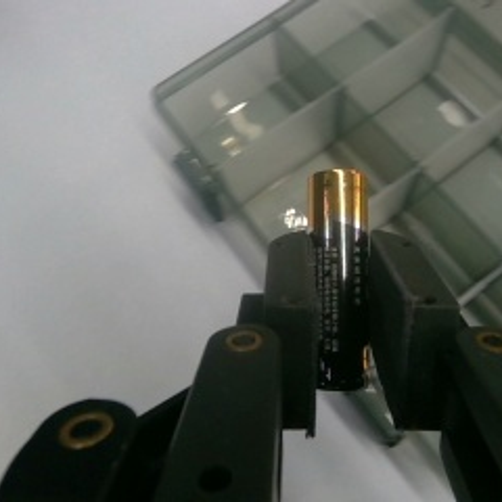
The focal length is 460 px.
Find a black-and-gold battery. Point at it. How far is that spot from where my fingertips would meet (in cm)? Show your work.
Where the fingertips would meet: pixel (332, 277), depth ≈ 11.2 cm
Black-and-gold battery: pixel (337, 185), depth ≈ 8.8 cm
Forward = object depth - fingertip depth = 8.8 - 11.2 = -2.4 cm
Right of the fingertips ≈ -0.1 cm
Down from the fingertips ≈ -1.9 cm
Straight-line distance = √(forward² + right² + down²) = √((-2.4)² + (-0.1)² + (-1.9)²) = 3.1 cm
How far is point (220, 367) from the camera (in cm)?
6.3
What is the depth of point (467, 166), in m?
0.215
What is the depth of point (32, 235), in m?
0.220
